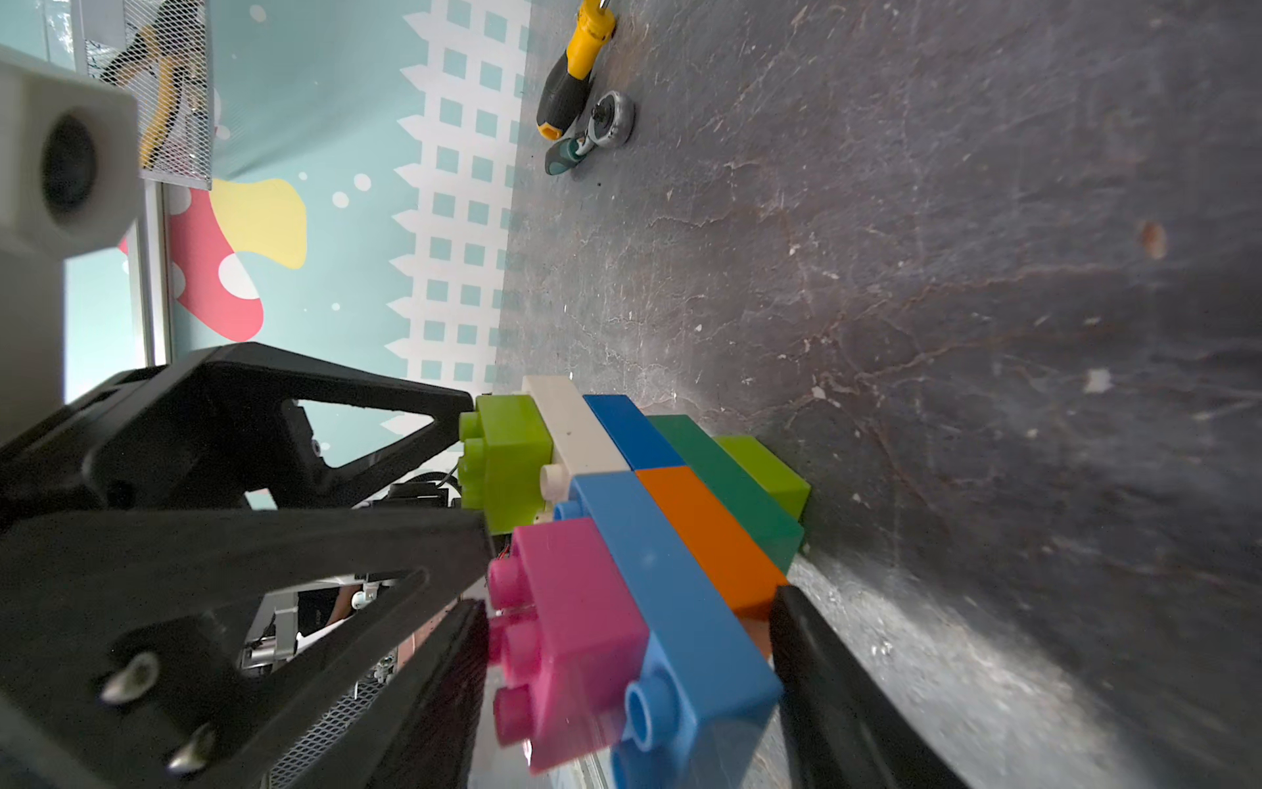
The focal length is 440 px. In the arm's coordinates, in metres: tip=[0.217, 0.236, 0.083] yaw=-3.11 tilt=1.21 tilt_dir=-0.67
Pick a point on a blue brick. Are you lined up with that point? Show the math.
Blue brick: pixel (707, 678)
Spot straight below the gripper: (855, 594)
Error right in the picture ≈ 0.024 m (measured in the arm's xy plane; from this camera angle, the point appears left of the landing spot)
Error up in the picture ≈ -0.001 m
Picture right, in the arm's axes = (cos(yaw), sin(yaw)) = (cos(-3.11), sin(-3.11)) = (-1.000, -0.032)
Picture up, in the arm's axes = (-sin(yaw), cos(yaw)) = (0.032, -1.000)
Move = error right × picture right + error up × picture up = 0.024 × (-1.000, -0.032) + (-0.001) × (0.032, -1.000) = (-0.024, 0.000) m
New position = tip + move = (0.217, 0.236) + (-0.024, 0.000) = (0.193, 0.236) m
Distance to move = √((-0.024)² + 0.000²) = 0.024 m
Lined up (within 0.02 m)? 0.024 ≥ 0.02, so no
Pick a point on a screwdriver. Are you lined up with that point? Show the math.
Screwdriver: pixel (567, 89)
Spot straight below the gripper: (855, 594)
Error right in the picture ≈ -0.198 m
Error up in the picture ≈ 0.306 m
Picture right, in the arm's axes = (cos(yaw), sin(yaw)) = (cos(-3.11), sin(-3.11)) = (-1.000, -0.032)
Picture up, in the arm's axes = (-sin(yaw), cos(yaw)) = (0.032, -1.000)
Move = error right × picture right + error up × picture up = -0.198 × (-1.000, -0.032) + 0.306 × (0.032, -1.000) = (0.208, -0.300) m
New position = tip + move = (0.217, 0.236) + (0.208, -0.300) = (0.425, -0.064) m
Distance to move = √(0.208² + (-0.300)²) = 0.365 m
Lined up (within 0.02 m)? 0.365 ≥ 0.02, so no
